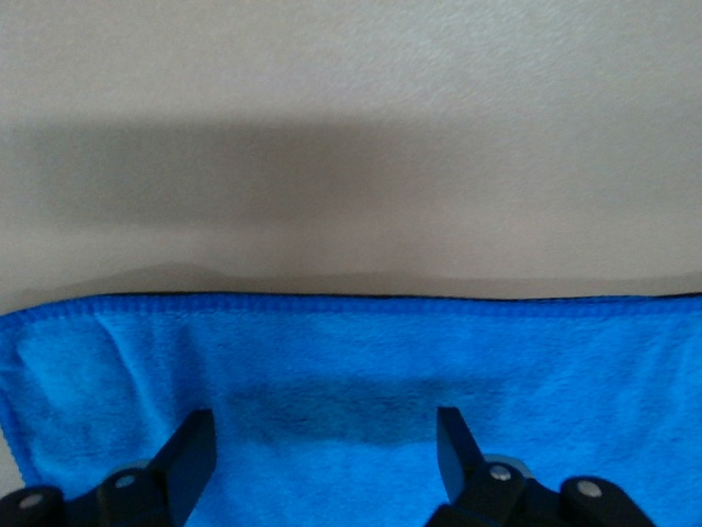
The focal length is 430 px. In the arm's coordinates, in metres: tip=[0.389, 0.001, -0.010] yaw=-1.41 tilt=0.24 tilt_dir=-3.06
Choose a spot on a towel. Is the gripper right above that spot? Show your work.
Towel: at (323, 389)
Going straight down, the gripper lands at: (325, 419)
Offset right in the picture ≈ -0.001 m
Offset up in the picture ≈ 0.015 m
Picture right, in the arm's axes = (cos(yaw), sin(yaw)) = (cos(-1.41), sin(-1.41)) = (0.160, -0.987)
Picture up, in the arm's axes = (-sin(yaw), cos(yaw)) = (0.987, 0.160)
Move = offset right × picture right + offset up × picture up = -0.001 × (0.160, -0.987) + 0.015 × (0.987, 0.160) = (0.015, 0.003) m
New position = tip + move = (0.389, 0.001) + (0.015, 0.003) = (0.404, 0.004) m
Length of the move = √(0.015² + 0.003²) = 0.015 m
Lined up (within 0.02 m)? 0.015 < 0.02, so yes
